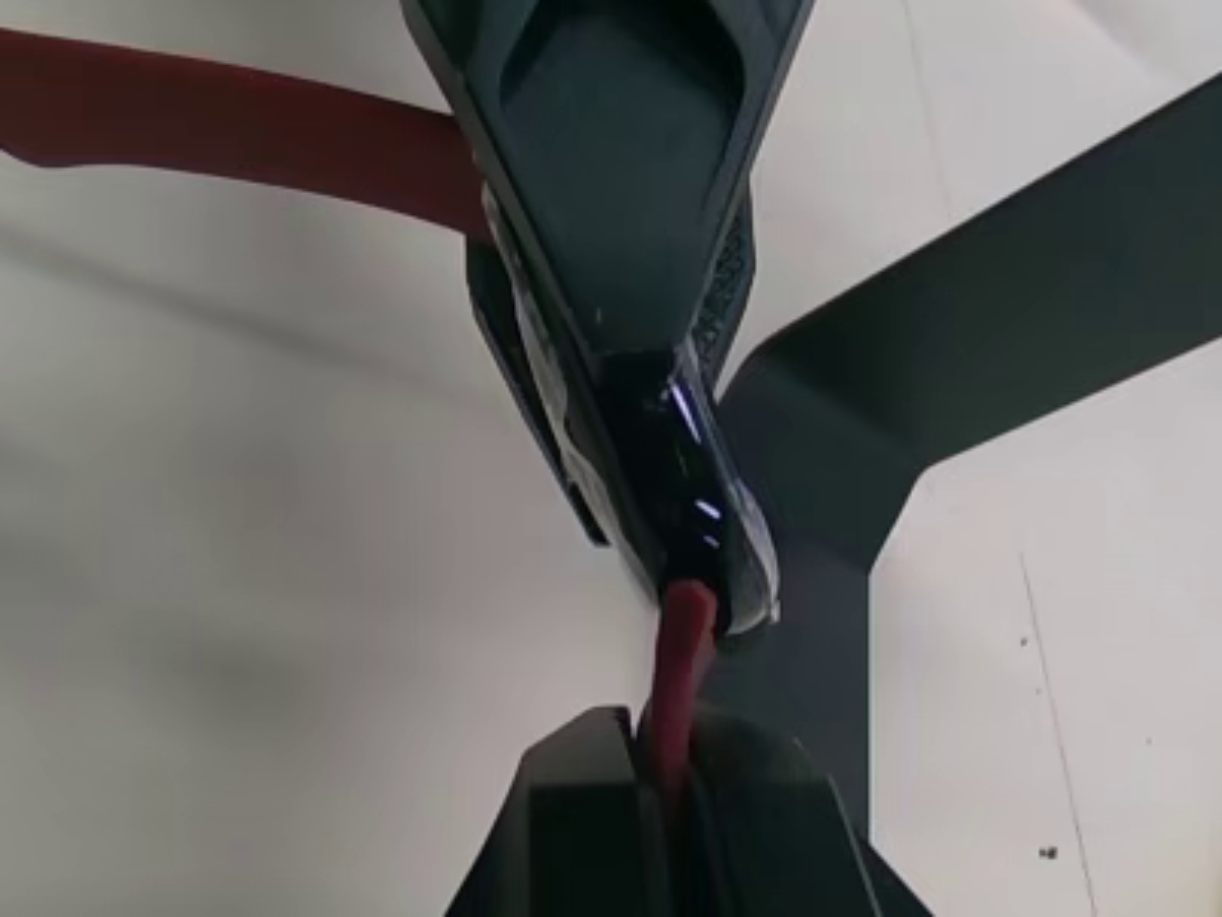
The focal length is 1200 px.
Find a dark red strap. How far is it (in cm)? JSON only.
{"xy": [65, 105], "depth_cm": 10.5}
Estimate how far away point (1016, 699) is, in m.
0.269
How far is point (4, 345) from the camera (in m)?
0.151
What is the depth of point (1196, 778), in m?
0.307
